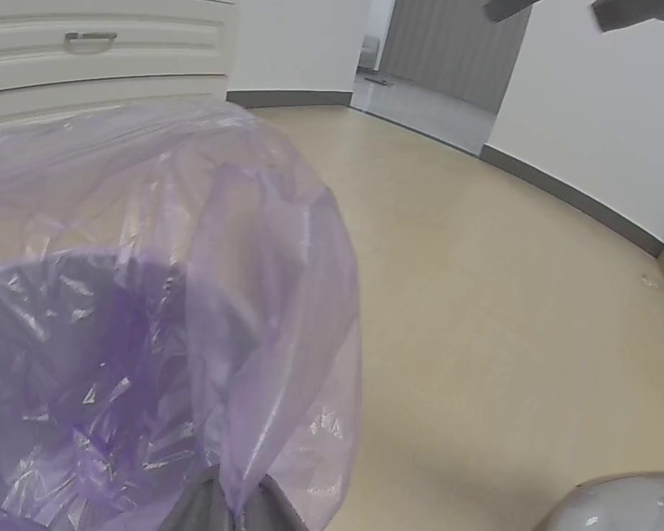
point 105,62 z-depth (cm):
61
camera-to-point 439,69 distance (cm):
607
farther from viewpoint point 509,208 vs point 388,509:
point 509,208
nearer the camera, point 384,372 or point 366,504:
point 366,504
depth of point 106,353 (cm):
22
